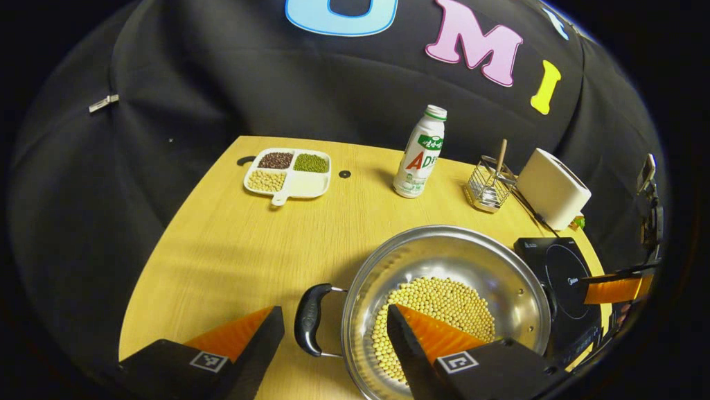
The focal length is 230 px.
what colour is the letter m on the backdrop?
pink
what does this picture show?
a gripper reaching over a wooden table with a metal pot of beans, a bottle and a divided plate on it.
Could you estimate how far the steel pot at 447,254 is from the camera (millimetres)? A rough figure will do. Just the number.
287
Give me the range from the camera to the surface at 398,197. Measure in millimetres. A rough figure will do. Just the number.
436
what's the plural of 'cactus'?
cacti or cactuses
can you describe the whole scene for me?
a light wooden table stands in front of dark fabric decorated with big colourful letters. on it are a metal pot with beans in the bottom, a white bottle, a divided plate holding different beans, a wire holder and a black cooktop. two gripper fingers with orange parts and square markers reach in from the bottom.
Can you tell if the surface at 418,82 is closer to the camera than the surface at 366,280? (yes/no)
No
Need the camera-distance difference: the surface at 442,154 minus the milk bottle at 420,157. Measure in millimetres. A rough figure will do. Just the number.
347
